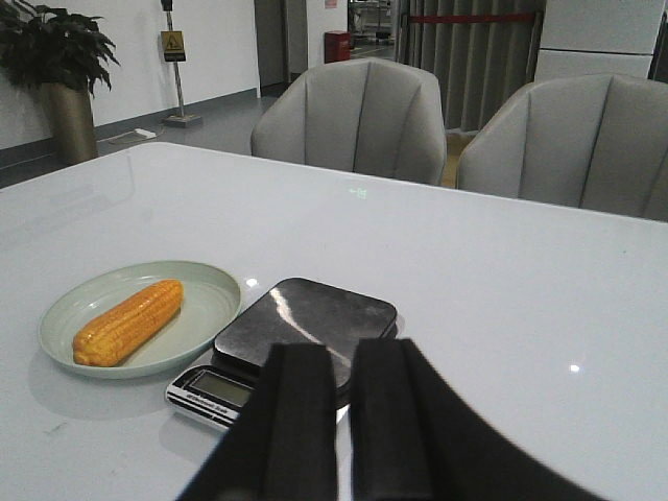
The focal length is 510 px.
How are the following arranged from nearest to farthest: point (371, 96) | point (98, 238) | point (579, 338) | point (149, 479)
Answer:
point (149, 479) → point (579, 338) → point (98, 238) → point (371, 96)

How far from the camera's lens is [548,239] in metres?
0.740

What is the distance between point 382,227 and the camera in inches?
30.67

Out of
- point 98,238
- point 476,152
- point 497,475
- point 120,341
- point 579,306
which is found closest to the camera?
point 497,475

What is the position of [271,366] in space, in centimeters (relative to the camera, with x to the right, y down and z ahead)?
(-1.2, 2.5, 10.1)

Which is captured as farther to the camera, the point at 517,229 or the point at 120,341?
the point at 517,229

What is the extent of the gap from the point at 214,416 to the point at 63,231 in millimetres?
500

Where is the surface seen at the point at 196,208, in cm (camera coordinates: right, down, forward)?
(-22.1, -5.0, 84.8)

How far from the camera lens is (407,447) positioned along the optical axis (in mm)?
80

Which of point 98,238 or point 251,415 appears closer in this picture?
point 251,415

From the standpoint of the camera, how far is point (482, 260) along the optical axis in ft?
2.238

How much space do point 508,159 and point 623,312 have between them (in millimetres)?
589

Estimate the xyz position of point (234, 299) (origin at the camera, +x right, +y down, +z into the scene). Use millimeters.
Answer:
(-106, 67, 565)

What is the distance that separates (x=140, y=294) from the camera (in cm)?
51.9

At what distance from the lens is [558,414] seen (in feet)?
1.434

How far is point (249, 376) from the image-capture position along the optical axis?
1.447ft

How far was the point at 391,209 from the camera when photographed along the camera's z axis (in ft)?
2.763

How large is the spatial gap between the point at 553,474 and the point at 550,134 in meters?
1.135

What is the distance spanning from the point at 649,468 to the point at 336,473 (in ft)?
1.366

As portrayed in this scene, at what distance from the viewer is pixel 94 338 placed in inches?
18.02

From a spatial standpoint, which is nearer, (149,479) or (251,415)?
(251,415)

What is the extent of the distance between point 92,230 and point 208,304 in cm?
30.7

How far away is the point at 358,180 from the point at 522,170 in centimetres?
38.8
